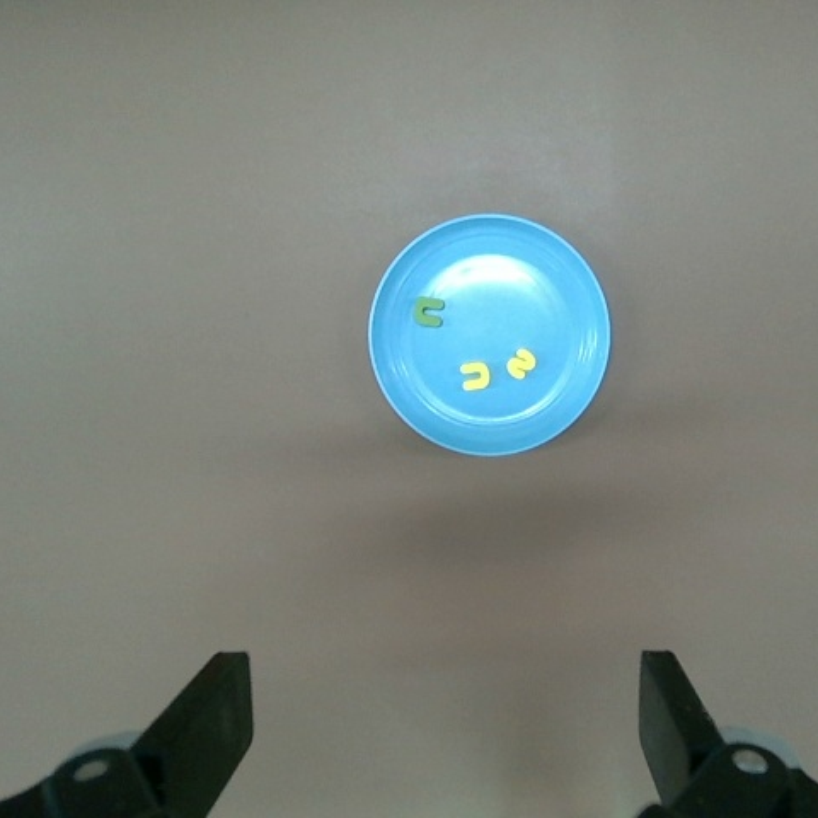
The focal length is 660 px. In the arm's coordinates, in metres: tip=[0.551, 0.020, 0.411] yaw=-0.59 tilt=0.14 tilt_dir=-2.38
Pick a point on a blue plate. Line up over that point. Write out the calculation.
Blue plate: pixel (489, 314)
Going straight down, the gripper lands at: (491, 382)
Gap right in the image ≈ 0.000 m
Gap up in the image ≈ 0.056 m
Image right, in the arm's axes = (cos(yaw), sin(yaw)) = (cos(-0.59), sin(-0.59)) = (0.831, -0.556)
Image up, in the arm's axes = (-sin(yaw), cos(yaw)) = (0.556, 0.831)
Move = gap right × image right + gap up × image up = 0.000 × (0.831, -0.556) + 0.056 × (0.556, 0.831) = (0.031, 0.047) m
Goal = tip + move = (0.551, 0.020) + (0.031, 0.047) = (0.582, 0.067) m
Distance to move = √(0.031² + 0.047²) = 0.056 m
Already lined up (within 0.02 m)? 0.056 ≥ 0.02, so no
